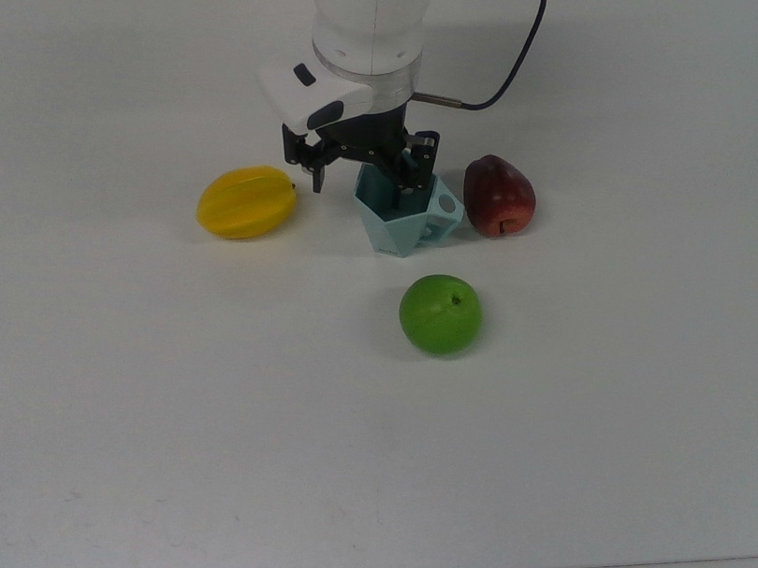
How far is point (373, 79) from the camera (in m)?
0.633
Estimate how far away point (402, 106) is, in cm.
70.1
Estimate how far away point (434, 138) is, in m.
0.758
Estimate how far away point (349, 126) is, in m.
0.695
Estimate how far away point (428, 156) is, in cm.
75.0
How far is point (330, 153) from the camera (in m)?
0.766
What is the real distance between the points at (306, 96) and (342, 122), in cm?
6.3
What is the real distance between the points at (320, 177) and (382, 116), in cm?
15.4
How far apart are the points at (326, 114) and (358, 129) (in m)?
0.056
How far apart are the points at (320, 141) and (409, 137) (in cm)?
9.4
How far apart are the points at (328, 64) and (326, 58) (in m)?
0.005
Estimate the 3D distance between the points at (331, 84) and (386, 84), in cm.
4.2
